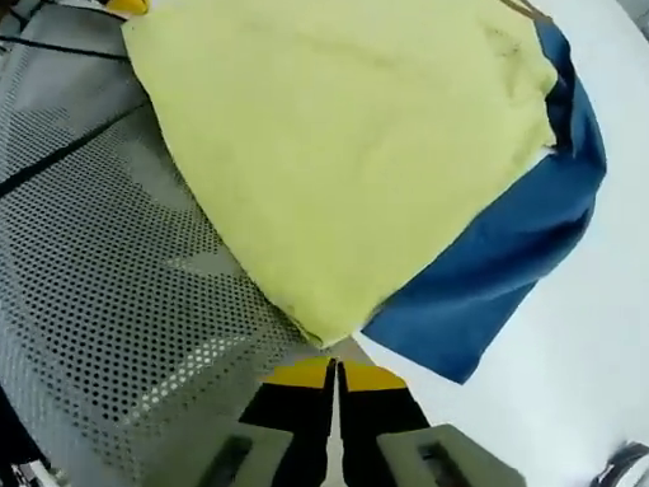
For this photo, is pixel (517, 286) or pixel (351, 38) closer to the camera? pixel (517, 286)
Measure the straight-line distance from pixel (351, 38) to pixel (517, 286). 21.9 cm
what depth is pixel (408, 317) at 16.0 cm
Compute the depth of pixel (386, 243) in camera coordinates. 16.1 cm
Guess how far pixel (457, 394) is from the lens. 15.9 cm
